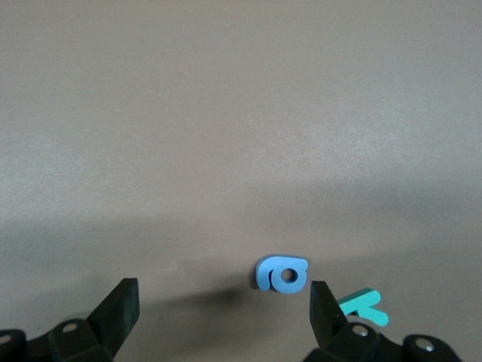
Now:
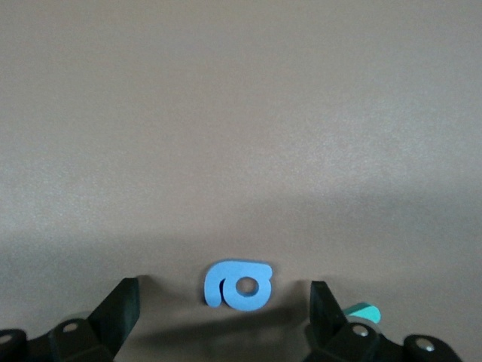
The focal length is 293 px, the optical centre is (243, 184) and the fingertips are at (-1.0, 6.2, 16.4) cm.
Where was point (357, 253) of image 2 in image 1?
[364, 239]
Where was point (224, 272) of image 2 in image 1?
[272, 265]
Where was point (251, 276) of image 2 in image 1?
[292, 268]
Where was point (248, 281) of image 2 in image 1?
[289, 271]
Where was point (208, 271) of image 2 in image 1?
[259, 264]
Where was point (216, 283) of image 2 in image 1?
[266, 273]
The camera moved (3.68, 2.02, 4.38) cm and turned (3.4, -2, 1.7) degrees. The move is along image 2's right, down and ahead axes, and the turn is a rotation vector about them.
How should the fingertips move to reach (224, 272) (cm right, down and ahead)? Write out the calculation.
Match in image 1: (272, 265)
Lens distortion: small
With the camera's turn undone = (272, 265) rotated by (-3.4, 2, -1.7) degrees = (286, 283)
Shift in x = 286 - 224 = 62 px
Pixels from centre = 286 - 243 = 43 px
Depth = (focal length * move right - pixels from centre * move ahead) / shift = (293 * 3.68 - 43 * 4.38) / 62 = (1078.24 - 188.34) / 62 = 889.9 / 62 = 14.4 cm
Right of the camera = (x - centre x) * depth / focal length = (224 - 243) * 14.4 / 293 = -0.9 cm
Down from the camera = (y - centre y) * depth / focal length = (272 - 184) * 14.4 / 293 = 4.3 cm
Offset = (right, down, depth) - fingertips = (-0.9, 4.3, 14.4) - (-1.0, 6.2, 16.4) = (0.1, -1.9, -2.0) cm
Would the fingertips close on that exact spot? no
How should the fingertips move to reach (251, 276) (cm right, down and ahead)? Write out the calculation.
Match in image 1: (292, 268)
Lens distortion: small
With the camera's turn undone = (292, 268) rotated by (-3.4, 2, -1.7) degrees = (306, 286)
Shift in x = 306 - 251 = 55 px
Pixels from centre = 306 - 243 = 63 px
Depth = (focal length * move right - pixels from centre * move ahead) / shift = (293 * 3.68 - 63 * 4.38) / 55 = (1078.24 - 275.94) / 55 = 802.3 / 55 = 14.6 cm
Right of the camera = (x - centre x) * depth / focal length = (251 - 243) * 14.6 / 293 = 0.4 cm
Down from the camera = (y - centre y) * depth / focal length = (276 - 184) * 14.6 / 293 = 4.6 cm
Offset = (right, down, depth) - fingertips = (0.4, 4.6, 14.6) - (-1.0, 6.2, 16.4) = (1.4, -1.6, -1.8) cm
Would the fingertips close on that exact spot? maybe
